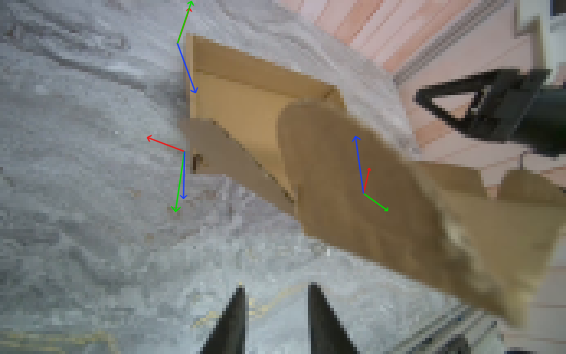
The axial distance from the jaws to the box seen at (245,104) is 28 cm.
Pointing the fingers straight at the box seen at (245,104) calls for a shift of 5 cm to the left and 5 cm up.
